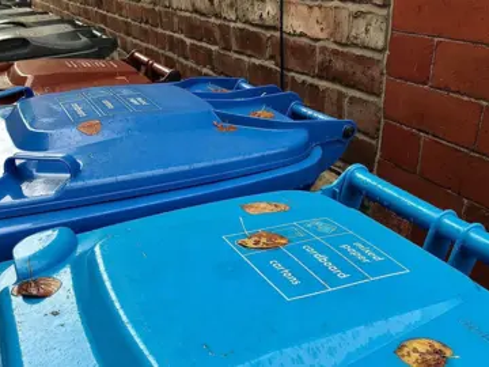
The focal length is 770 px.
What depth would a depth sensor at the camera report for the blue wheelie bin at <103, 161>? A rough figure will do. about 1.2 m
